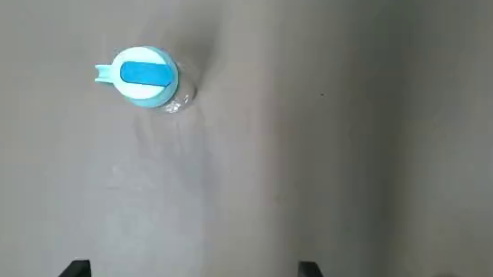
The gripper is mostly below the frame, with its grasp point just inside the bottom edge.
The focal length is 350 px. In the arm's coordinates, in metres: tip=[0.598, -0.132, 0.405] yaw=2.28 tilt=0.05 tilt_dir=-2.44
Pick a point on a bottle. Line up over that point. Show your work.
Bottle: at (142, 78)
Going straight down, the gripper lands at: (214, 165)
Error right in the picture ~ -0.069 m
Error up in the picture ~ 0.112 m
Picture right, in the arm's axes = (cos(yaw), sin(yaw)) = (cos(2.28), sin(2.28)) = (-0.651, 0.759)
Picture up, in the arm's axes = (-sin(yaw), cos(yaw)) = (-0.759, -0.651)
Move = error right * picture right + error up * picture up = -0.069 * (-0.651, 0.759) + 0.112 * (-0.759, -0.651) = (-0.040, -0.125) m
Goal = tip + move = (0.598, -0.132) + (-0.040, -0.125) = (0.558, -0.257) m
Length of the move = sqrt((-0.040)**2 + (-0.125)**2) = 0.131 m
Lined up before moving (within 0.02 m)? 0.131 >= 0.02, so no
